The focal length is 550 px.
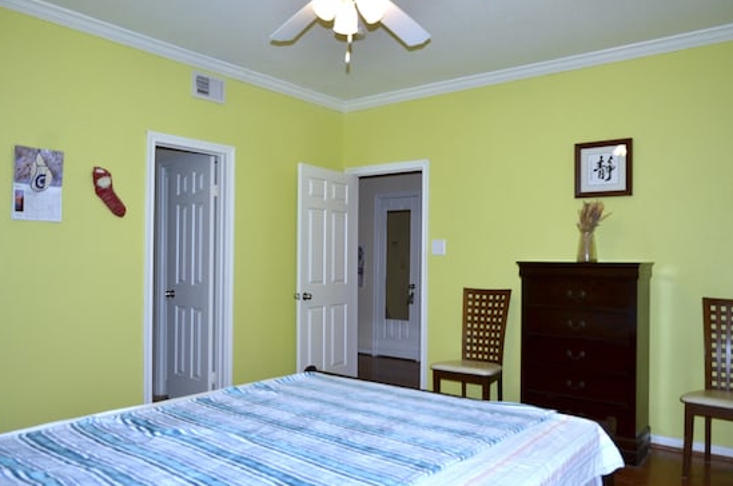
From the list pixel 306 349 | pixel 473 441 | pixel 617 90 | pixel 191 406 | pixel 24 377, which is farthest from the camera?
pixel 306 349

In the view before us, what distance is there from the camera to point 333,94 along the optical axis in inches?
192

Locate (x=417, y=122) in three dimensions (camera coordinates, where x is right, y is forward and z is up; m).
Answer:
(0.44, 4.72, 1.04)

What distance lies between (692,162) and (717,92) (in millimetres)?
445

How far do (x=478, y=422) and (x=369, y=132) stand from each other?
3575 mm

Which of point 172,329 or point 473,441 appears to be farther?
point 172,329

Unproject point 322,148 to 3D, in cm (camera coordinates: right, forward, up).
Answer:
(-40, 497, 86)

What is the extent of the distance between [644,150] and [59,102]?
3.71 metres

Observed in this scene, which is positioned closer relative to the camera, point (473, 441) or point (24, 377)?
point (473, 441)

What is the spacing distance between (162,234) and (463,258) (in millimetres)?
2567

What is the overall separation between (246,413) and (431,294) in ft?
9.28

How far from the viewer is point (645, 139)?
3.66m

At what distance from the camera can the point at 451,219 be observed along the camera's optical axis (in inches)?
178

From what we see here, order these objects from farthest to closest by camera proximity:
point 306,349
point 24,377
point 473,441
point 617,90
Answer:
point 306,349 → point 617,90 → point 24,377 → point 473,441

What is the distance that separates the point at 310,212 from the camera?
4.55 meters

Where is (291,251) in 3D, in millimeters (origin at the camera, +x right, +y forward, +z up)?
(-638, 4658, -75)

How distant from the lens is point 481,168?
172 inches

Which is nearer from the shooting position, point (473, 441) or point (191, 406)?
point (473, 441)

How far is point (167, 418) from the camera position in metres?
1.88

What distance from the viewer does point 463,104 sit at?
4.46 m

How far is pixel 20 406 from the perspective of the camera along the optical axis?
9.99 feet

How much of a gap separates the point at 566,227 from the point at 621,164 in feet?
1.83

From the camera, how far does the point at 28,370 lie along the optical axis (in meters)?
3.08
